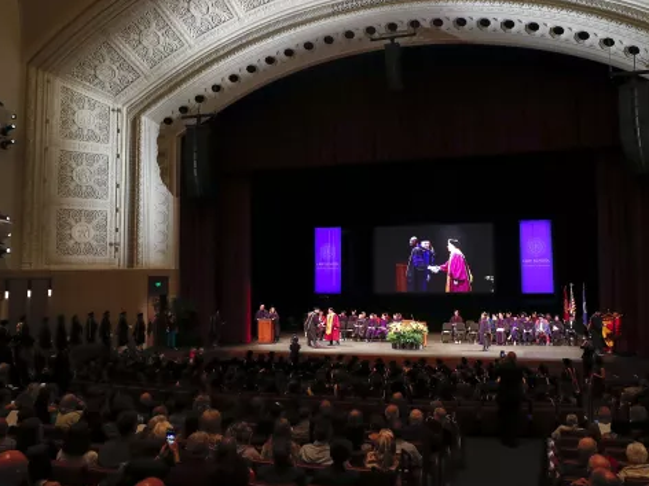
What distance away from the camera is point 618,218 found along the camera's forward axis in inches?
678

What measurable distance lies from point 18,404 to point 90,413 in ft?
5.40

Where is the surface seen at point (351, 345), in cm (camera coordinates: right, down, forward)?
(84, 305, 1971)

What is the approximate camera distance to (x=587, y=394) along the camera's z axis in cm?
1107

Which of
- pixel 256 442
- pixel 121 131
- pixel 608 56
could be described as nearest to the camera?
pixel 256 442

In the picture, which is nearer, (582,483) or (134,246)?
(582,483)

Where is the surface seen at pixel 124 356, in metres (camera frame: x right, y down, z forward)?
(-4.20, 2.40, 14.38)

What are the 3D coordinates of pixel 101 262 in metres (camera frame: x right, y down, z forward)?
(-6.10, 0.54, 18.66)

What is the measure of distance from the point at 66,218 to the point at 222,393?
1022cm

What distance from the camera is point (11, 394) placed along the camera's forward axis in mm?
9333

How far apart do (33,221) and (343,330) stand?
925 cm

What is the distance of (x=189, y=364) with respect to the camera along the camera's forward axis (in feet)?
44.2

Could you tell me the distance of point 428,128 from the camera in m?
18.8

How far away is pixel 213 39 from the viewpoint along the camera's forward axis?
59.0 ft

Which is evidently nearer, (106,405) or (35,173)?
(106,405)

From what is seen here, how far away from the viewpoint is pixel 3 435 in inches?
202

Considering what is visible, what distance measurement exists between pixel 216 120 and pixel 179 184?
8.26ft

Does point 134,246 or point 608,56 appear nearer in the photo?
point 608,56

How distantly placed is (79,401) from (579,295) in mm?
16262

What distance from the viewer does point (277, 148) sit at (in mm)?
20387

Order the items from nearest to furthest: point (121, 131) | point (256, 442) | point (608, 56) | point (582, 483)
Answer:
point (582, 483)
point (256, 442)
point (608, 56)
point (121, 131)

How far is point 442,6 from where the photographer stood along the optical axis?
16.0m

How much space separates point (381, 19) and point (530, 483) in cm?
1267
